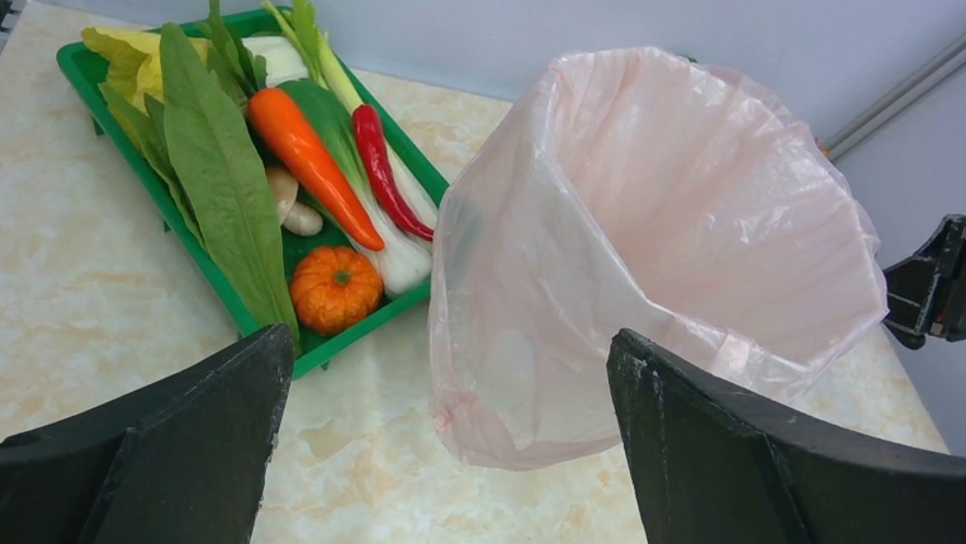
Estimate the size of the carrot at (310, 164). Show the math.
Physical size ≈ 17.1 cm
Opposite edges: (257, 93), (375, 250)
Apparent size = √((375 − 257)² + (250 − 93)²) = 196 px
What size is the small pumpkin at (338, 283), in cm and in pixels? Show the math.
Physical size ≈ 7.8 cm
Opposite edges: (300, 322), (365, 257)
Apparent size = √((365 − 300)² + (322 − 257)²) = 92 px
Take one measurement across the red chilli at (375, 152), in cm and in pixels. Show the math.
Physical size ≈ 13.0 cm
Opposite edges: (355, 109), (413, 233)
Apparent size = √((413 − 355)² + (233 − 109)²) = 137 px
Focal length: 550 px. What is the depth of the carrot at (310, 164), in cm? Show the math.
Depth = focal length × physical size ÷ apparent size = 550 × 17.1 ÷ 196 = 48.0 cm
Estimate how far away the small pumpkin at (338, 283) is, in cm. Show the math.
Depth = focal length × physical size ÷ apparent size = 550 × 7.8 ÷ 92 = 46.6 cm
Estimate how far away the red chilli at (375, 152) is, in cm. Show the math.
Depth = focal length × physical size ÷ apparent size = 550 × 13.0 ÷ 137 = 52.2 cm
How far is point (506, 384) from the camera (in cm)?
32.6
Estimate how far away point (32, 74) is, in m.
0.529
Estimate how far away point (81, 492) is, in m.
0.066
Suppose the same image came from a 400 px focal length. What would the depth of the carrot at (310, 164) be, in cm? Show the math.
Depth = focal length × physical size ÷ apparent size = 400 × 17.1 ÷ 196 = 34.9 cm
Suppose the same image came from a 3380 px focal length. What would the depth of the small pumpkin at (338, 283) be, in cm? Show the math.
Depth = focal length × physical size ÷ apparent size = 3380 × 7.8 ÷ 92 = 286.6 cm
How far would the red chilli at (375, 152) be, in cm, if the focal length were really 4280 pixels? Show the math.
Depth = focal length × physical size ÷ apparent size = 4280 × 13.0 ÷ 137 = 406.1 cm
